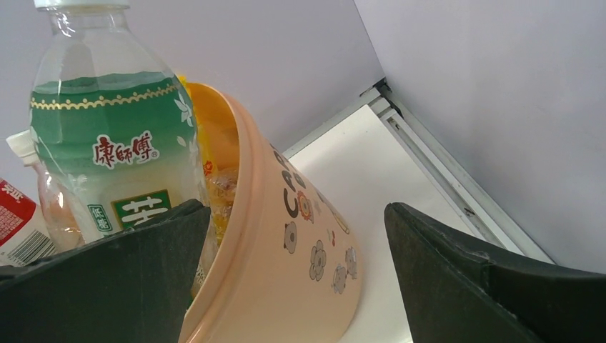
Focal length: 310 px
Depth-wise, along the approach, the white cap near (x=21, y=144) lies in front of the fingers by 5 centimetres.
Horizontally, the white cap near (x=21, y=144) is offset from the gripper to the left.
